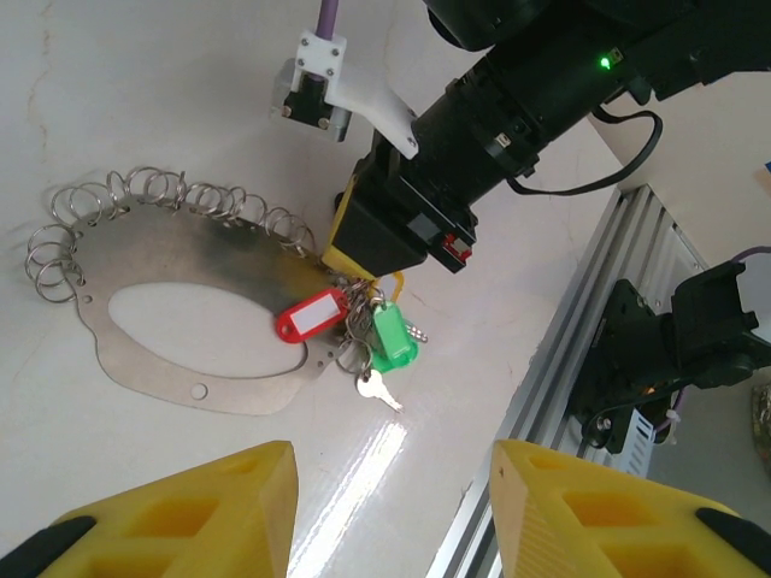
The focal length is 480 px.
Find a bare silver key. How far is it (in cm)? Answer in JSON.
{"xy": [380, 389], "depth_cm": 32.5}
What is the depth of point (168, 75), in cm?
31.2
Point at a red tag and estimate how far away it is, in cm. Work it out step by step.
Location: (311, 317)
Endpoints: (277, 335), (346, 299)
Size in the image = sqrt((346 - 277)**2 + (335 - 299)**2) = 78 px
True size ~ 5.1 cm
Distance from the camera = focal length * true size / size in the image = 480 * 5.1 / 78 = 31.4 cm
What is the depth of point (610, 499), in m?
0.071
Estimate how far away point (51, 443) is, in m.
0.219
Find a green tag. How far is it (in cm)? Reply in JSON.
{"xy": [392, 337], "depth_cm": 32.3}
